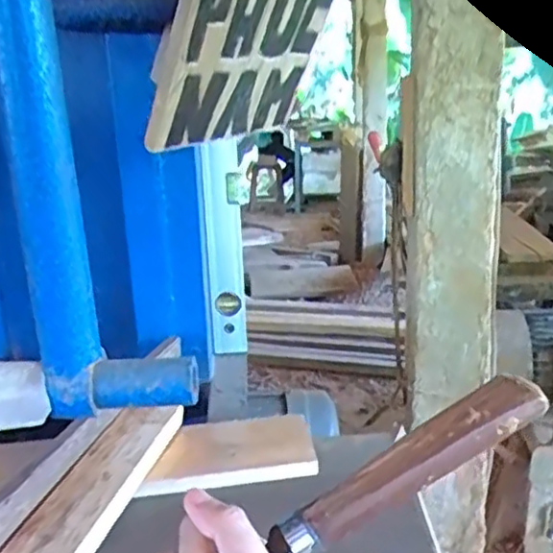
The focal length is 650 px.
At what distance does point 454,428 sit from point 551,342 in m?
1.016

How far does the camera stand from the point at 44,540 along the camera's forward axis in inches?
21.09

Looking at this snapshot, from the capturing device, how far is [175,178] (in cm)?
78.5

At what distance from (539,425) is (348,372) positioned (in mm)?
968

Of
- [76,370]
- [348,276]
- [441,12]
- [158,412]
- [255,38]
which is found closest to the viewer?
[76,370]

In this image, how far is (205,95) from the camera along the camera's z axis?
512 millimetres

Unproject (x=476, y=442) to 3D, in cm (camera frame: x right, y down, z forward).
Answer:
(10.7, 8.8, 33.9)

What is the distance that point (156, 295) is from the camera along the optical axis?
0.866 metres

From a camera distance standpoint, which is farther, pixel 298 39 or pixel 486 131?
pixel 486 131

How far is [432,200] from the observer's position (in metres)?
1.050

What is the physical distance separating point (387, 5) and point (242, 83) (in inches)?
86.04

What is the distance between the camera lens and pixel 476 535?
1.211 metres

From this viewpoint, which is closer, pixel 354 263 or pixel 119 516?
pixel 119 516

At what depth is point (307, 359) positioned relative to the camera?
7.018ft

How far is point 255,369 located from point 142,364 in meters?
1.724

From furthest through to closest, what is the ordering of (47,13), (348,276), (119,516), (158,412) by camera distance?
1. (348,276)
2. (158,412)
3. (119,516)
4. (47,13)

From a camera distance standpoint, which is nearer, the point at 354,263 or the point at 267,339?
the point at 267,339

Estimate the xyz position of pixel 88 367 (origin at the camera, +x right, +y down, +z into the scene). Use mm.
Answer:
(-101, 49, 351)

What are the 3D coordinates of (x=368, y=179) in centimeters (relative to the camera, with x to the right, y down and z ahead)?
(40.2, -42.6, 281.7)

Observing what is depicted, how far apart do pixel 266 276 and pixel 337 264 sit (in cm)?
34.5

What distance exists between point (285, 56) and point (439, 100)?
0.509 meters

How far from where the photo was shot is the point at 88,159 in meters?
0.758

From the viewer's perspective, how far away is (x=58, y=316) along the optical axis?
13.52 inches
